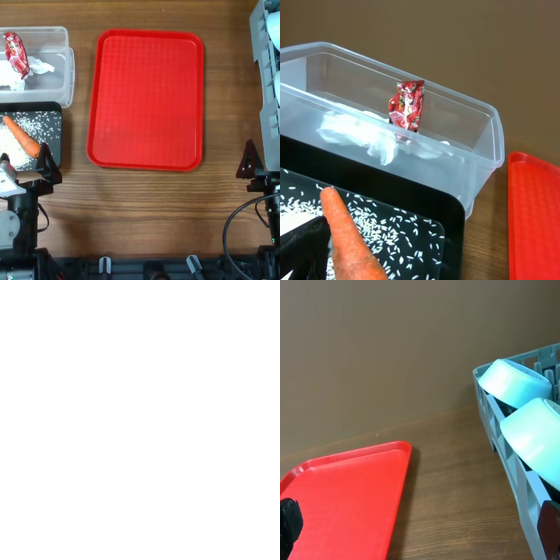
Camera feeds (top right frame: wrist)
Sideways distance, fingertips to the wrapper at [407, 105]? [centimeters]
left by 7.8
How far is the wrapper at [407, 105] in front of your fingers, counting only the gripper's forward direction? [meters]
0.323
